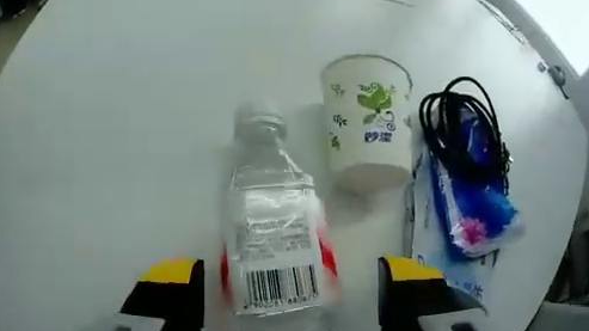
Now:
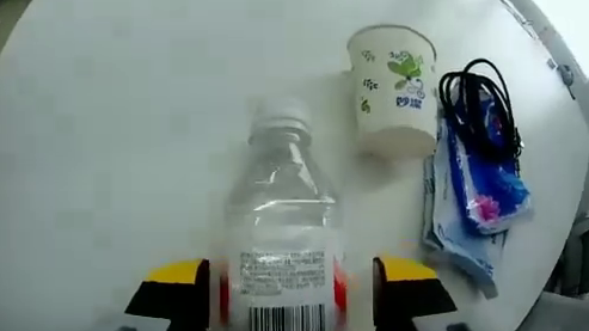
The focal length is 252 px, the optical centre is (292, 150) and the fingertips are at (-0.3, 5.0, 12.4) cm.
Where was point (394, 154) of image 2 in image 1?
[369, 188]
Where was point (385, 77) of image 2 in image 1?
[354, 111]
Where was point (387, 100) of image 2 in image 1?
[356, 136]
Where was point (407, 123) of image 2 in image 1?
[376, 159]
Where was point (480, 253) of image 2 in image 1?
[468, 278]
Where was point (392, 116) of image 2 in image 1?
[361, 152]
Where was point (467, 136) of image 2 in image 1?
[449, 160]
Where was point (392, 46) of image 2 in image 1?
[362, 77]
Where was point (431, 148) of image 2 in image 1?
[409, 178]
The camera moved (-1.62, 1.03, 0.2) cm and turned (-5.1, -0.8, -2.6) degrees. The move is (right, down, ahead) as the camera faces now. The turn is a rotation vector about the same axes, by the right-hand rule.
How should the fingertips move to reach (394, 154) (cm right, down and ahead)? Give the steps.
In image 1: (369, 188)
Lens distortion: too large to triangulate
Estimated depth ≈ 16.5 cm
Right of the camera ≈ 7.1 cm
Down from the camera ≈ 0.3 cm
Offset = (right, down, depth) − fingertips = (7.1, 0.3, 16.5) − (-0.3, 5.0, 12.4) = (7.4, -4.7, 4.1) cm
Between the fingers? no
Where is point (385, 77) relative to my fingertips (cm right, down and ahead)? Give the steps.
In image 1: (354, 111)
Lens distortion: too large to triangulate
Estimated depth ≈ 14.3 cm
Right of the camera ≈ 5.7 cm
Down from the camera ≈ -4.5 cm
Offset = (right, down, depth) − fingertips = (5.7, -4.5, 14.3) − (-0.3, 5.0, 12.4) = (6.0, -9.5, 1.9) cm
Between the fingers? no
